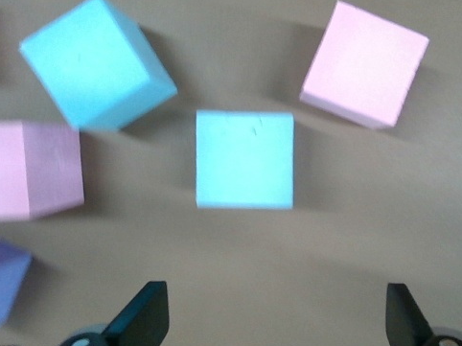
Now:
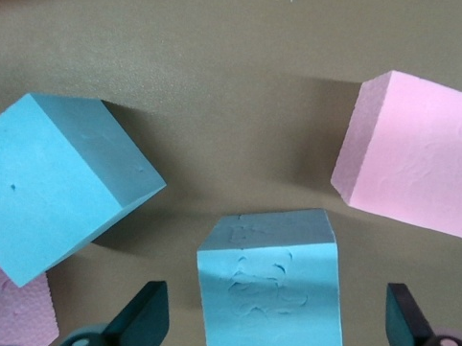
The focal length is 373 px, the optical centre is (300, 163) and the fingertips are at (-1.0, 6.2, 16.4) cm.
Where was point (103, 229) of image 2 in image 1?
[132, 112]
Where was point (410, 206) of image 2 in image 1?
[346, 95]
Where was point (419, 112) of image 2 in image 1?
[354, 31]
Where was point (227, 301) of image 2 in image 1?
[214, 149]
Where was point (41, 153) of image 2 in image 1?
[100, 36]
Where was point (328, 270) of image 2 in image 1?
[286, 135]
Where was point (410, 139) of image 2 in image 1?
[347, 49]
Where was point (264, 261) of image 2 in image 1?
[242, 124]
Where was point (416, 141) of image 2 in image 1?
[351, 50]
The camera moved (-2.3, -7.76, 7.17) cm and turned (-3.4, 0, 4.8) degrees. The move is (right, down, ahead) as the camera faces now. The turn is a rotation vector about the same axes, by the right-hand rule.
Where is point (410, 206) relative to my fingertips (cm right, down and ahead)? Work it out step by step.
Match in image 1: (346, 95)
Lens distortion: small
With the camera's turn undone = (346, 95) rotated by (3.4, 0, -4.8) degrees = (340, 68)
Disparity in y = 68 - 206 = -138 px
Pixels from centre = 68 - 163 = -95 px
Depth = (focal length · move down - pixels from centre · move ahead) / disparity = (373 · (-7.76) - (-95) · 7.17) / (-138) = (-2894.48 - (-681.15)) / (-138) = -2213.33 / (-138) = 16.0 cm
Right of the camera = (x - centre x) · depth / focal length = (410 - 300) · 16.0 / 373 = 4.7 cm
Down from the camera = (y - centre y) · depth / focal length = (206 - 163) · 16.0 / 373 = 1.8 cm
From the fingertips = (right, down, depth) - fingertips = (4.7, 1.8, 16.0) - (-1.0, 6.2, 16.4) = (5.7, -4.4, -0.4) cm
Would the fingertips close on that exact spot? no
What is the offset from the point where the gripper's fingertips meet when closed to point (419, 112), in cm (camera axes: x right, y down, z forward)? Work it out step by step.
Match in image 1: (354, 31)
Lens distortion: small
With the camera's turn undone = (354, 31) rotated by (3.4, 0, -4.8) degrees = (343, 1)
Disparity in y = 1 - 112 = -111 px
Pixels from centre = 1 - 163 = -162 px
Depth = (focal length · move down - pixels from centre · move ahead) / disparity = (373 · (-7.76) - (-162) · 7.17) / (-111) = (-2894.48 - (-1161.54)) / (-111) = -1732.94 / (-111) = 15.6 cm
Right of the camera = (x - centre x) · depth / focal length = (419 - 300) · 15.6 / 373 = 5.0 cm
Down from the camera = (y - centre y) · depth / focal length = (112 - 163) · 15.6 / 373 = -2.1 cm
From the fingertips = (right, down, depth) - fingertips = (5.0, -2.1, 15.6) - (-1.0, 6.2, 16.4) = (6.0, -8.3, -0.8) cm
Would the fingertips close on that exact spot? no
